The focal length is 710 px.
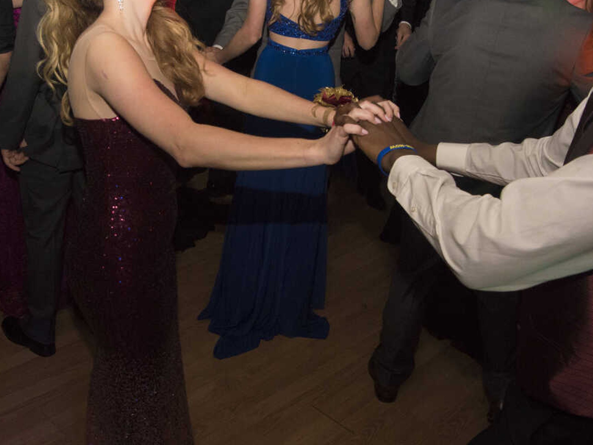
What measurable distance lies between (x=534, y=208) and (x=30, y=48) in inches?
66.4

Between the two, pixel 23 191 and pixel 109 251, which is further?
pixel 23 191

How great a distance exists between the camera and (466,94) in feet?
8.00

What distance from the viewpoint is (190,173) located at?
440 centimetres

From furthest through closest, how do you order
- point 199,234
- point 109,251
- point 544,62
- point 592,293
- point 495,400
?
point 199,234, point 495,400, point 544,62, point 109,251, point 592,293

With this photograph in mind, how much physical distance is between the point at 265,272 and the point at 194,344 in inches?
16.8

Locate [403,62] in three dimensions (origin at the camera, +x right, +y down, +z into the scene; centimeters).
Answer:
(40, -60, 262)

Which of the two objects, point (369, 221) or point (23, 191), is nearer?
point (23, 191)

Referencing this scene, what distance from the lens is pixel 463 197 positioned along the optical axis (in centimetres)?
139

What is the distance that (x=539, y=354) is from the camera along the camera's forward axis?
1472 mm

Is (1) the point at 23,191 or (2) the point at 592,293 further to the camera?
(1) the point at 23,191

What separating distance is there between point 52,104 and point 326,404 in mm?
1524

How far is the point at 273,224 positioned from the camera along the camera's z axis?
3.03m

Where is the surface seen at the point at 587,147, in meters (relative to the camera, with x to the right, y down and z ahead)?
(0.58, -0.15, 1.43)

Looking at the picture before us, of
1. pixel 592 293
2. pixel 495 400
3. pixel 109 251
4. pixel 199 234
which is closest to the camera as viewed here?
pixel 592 293

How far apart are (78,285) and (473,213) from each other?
1123 mm

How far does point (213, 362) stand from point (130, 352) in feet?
3.61

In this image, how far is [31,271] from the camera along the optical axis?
2.71 metres

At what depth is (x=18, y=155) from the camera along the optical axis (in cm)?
251

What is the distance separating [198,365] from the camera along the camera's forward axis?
290 cm

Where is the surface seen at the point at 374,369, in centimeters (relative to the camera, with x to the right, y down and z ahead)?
(31, 58, 287)

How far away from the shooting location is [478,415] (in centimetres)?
286

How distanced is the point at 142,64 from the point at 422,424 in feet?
6.01
